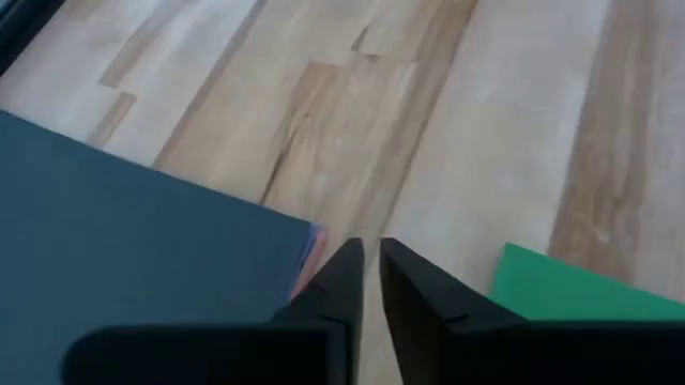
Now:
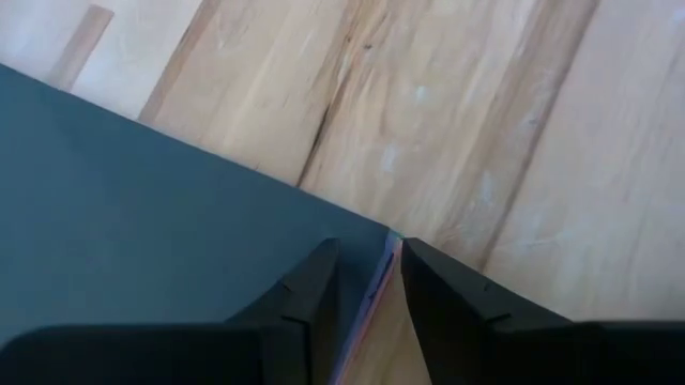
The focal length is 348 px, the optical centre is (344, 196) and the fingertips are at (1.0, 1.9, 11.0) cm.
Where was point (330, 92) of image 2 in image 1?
[283, 144]
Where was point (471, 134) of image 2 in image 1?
[370, 165]
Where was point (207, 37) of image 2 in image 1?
[202, 111]
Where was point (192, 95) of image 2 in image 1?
[192, 148]
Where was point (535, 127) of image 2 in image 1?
[407, 159]
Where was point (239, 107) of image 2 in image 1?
[223, 154]
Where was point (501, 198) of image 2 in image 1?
[388, 202]
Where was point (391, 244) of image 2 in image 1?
[314, 233]
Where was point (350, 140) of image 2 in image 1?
[295, 173]
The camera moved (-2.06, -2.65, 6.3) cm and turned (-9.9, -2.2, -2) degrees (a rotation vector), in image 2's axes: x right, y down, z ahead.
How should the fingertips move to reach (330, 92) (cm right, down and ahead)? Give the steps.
Match in image 1: (283, 144)
Lens distortion: small
Corrected for the turn = (283, 144) rotated by (9.9, 2.2, 2) degrees = (297, 79)
Disparity in x = 297 - 330 = -33 px
Pixels from centre = 297 - 344 = -47 px
Depth = (focal length × move right - pixels from centre × move ahead) / disparity = (348 × (-2.06) - (-47) × 6.3) / (-33) = (-716.88 - (-296.1)) / (-33) = -420.78 / (-33) = 12.8 cm
Right of the camera = (x - centre x) × depth / focal length = (330 - 344) × 12.8 / 348 = -0.5 cm
Down from the camera = (y - centre y) × depth / focal length = (92 - 196) × 12.8 / 348 = -3.8 cm
From the fingertips = (right, down, depth) - fingertips = (-0.5, -3.8, 12.8) - (1.0, 1.9, 11.0) = (-1.5, -5.7, 1.8) cm
If I closed now, would that point be between the fingertips? no
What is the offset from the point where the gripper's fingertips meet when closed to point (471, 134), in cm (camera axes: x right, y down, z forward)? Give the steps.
Match in image 1: (370, 165)
Lens distortion: small
Corrected for the turn = (370, 165) rotated by (9.9, 2.2, 2) degrees = (387, 104)
Disparity in x = 387 - 471 = -84 px
Pixels from centre = 387 - 344 = 43 px
Depth = (focal length × move right - pixels from centre × move ahead) / disparity = (348 × (-2.06) - 43 × 6.3) / (-84) = (-716.88 - 270.9) / (-84) = -987.78 / (-84) = 11.8 cm
Right of the camera = (x - centre x) × depth / focal length = (471 - 344) × 11.8 / 348 = 4.3 cm
Down from the camera = (y - centre y) × depth / focal length = (134 - 196) × 11.8 / 348 = -2.1 cm
From the fingertips = (right, down, depth) - fingertips = (4.3, -2.1, 11.8) - (1.0, 1.9, 11.0) = (3.3, -4.0, 0.8) cm
If I closed now, would that point be between the fingertips? no
